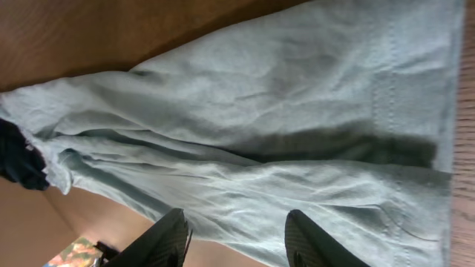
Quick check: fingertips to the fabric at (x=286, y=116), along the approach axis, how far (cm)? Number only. 5.9
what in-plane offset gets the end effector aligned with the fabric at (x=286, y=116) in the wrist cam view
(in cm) 2.9 right / 2.2 up
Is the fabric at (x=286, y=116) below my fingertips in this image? no
